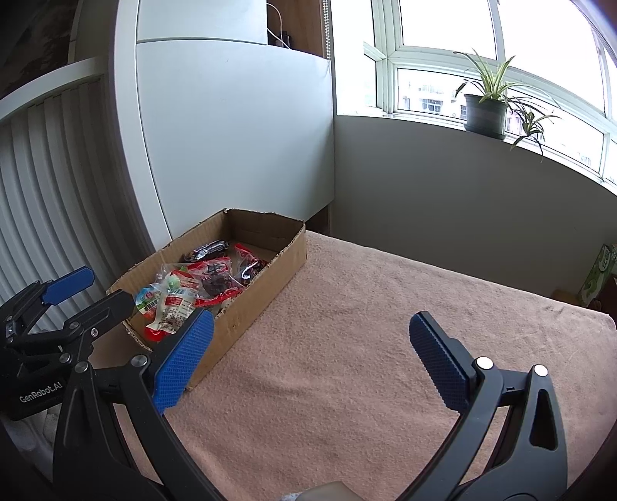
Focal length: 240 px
Work out how far the pink cloth at (386, 347) is from the potted plant at (486, 108). (in centimetres)
Answer: The pink cloth at (386, 347) and the potted plant at (486, 108) are 68.4 cm apart.
Depth reading at the pink cloth at (386, 347)? (in centimetres)
Answer: The pink cloth at (386, 347) sits 22.6 cm from the camera.
Less than 100 cm between the lens and the potted plant at (486, 108)? Write 1 for yes and 0 for no.
Answer: 1
Report the depth value at pixel (167, 78). (in centimetres)
Answer: Pixel (167, 78) sits 25.6 cm from the camera.
Distance of pixel (470, 123) from camera < 31 cm? Write 1 for yes and 0 for no.
Answer: 0
Can you see whether pixel (136, 286) or pixel (492, 324) is farther from the camera?
Answer: Of the two, pixel (136, 286) and pixel (492, 324), the farther is pixel (136, 286).
